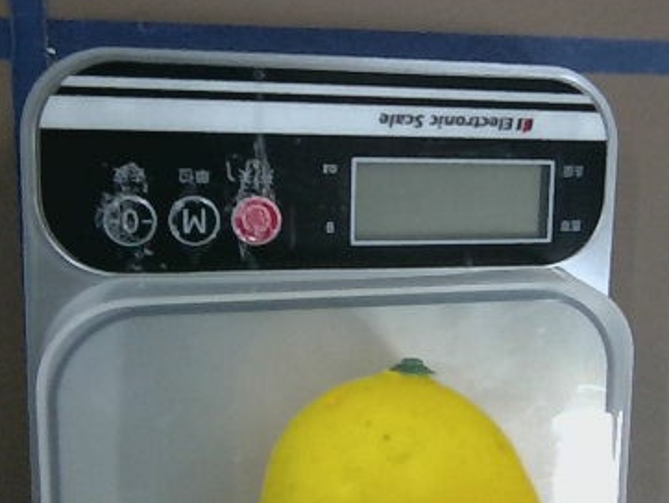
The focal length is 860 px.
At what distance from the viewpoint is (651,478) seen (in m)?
0.268

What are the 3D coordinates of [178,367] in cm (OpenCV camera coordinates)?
(-3.7, 2.7, 20.4)

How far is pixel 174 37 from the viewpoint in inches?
8.65

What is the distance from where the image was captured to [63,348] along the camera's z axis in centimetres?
19.9

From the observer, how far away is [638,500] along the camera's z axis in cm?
26.8

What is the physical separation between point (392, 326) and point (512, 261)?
4.3 centimetres

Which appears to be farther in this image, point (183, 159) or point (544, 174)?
point (544, 174)

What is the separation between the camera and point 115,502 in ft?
0.673

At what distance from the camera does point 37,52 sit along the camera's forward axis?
0.702 feet

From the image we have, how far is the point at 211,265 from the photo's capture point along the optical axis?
0.713 ft

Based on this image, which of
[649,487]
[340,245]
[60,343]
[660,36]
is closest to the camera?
[60,343]

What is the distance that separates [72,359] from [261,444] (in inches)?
1.92

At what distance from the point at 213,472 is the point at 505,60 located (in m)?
0.135

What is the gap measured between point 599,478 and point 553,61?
4.57 inches

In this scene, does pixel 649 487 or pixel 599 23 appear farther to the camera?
pixel 649 487

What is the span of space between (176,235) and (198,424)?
0.151ft

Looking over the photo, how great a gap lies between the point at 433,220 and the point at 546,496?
79 mm

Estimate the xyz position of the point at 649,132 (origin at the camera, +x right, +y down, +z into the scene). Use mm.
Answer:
(94, -35, 251)

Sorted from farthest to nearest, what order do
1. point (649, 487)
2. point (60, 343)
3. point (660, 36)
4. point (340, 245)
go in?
point (649, 487) > point (660, 36) > point (340, 245) > point (60, 343)

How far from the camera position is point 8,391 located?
0.224 metres

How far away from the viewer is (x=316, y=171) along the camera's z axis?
0.219 meters

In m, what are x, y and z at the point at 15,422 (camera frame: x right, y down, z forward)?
(-0.082, 0.044, 0.226)
